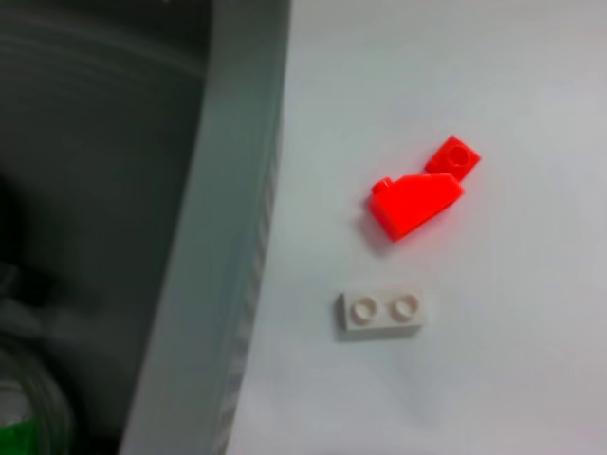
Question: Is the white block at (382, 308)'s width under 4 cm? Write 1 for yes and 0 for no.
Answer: 1

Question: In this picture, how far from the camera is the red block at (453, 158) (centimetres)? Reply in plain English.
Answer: Its depth is about 23.7 cm.

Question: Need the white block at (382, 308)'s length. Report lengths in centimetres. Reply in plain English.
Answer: My estimate is 3.0 cm.

